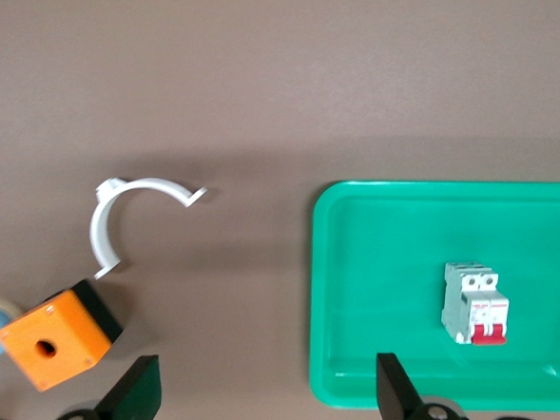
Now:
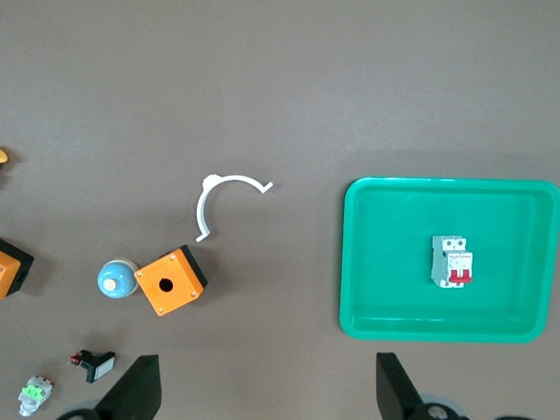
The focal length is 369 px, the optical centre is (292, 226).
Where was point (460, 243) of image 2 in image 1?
[489, 281]
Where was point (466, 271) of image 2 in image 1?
[498, 326]
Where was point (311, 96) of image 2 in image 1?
[258, 51]
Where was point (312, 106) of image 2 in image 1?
[260, 68]
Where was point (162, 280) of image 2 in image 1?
[38, 343]
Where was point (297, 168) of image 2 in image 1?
[241, 166]
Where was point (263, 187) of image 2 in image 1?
[189, 197]
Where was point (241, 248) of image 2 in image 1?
[167, 283]
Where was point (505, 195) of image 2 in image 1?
[557, 202]
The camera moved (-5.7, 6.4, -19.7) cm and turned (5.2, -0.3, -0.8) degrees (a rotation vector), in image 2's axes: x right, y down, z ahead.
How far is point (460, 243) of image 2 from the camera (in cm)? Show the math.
Match in image 1: (489, 281)
Lens distortion: small
With the camera's turn undone = (489, 281) rotated by (-5.2, 0.3, 0.8) degrees = (494, 319)
Parallax in y = 319 − 243 = 76 px
Pixels from centre = 319 − 226 = 93 px
Depth = (focal length × move down − pixels from centre × move ahead) / parallax = (369 × 6.4 − 93 × (-19.7)) / 76 = (2361.6 − (-1832.1)) / 76 = 4193.7 / 76 = 55.2 cm
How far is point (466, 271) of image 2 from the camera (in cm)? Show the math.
Match in image 1: (498, 326)
Lens distortion: small
With the camera's turn undone = (498, 326) rotated by (-5.2, 0.3, 0.8) degrees = (505, 366)
Parallax in y = 366 − 271 = 95 px
Pixels from centre = 366 − 226 = 140 px
Depth = (focal length × move down − pixels from centre × move ahead) / parallax = (369 × 6.4 − 140 × (-19.7)) / 95 = (2361.6 − (-2758)) / 95 = 5119.6 / 95 = 53.9 cm
